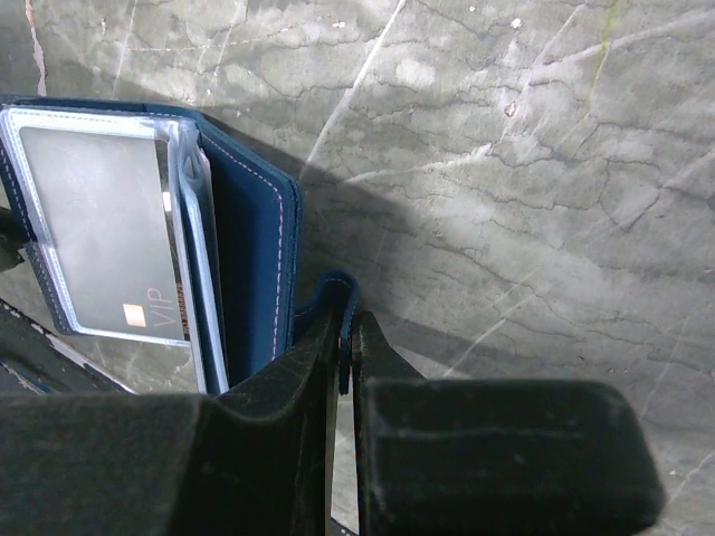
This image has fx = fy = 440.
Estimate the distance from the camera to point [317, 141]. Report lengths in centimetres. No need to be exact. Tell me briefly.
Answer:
About 13 cm.
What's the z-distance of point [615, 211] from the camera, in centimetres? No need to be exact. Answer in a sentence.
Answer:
Its depth is about 10 cm.
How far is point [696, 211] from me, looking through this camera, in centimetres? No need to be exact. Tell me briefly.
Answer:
Looks like 10 cm.
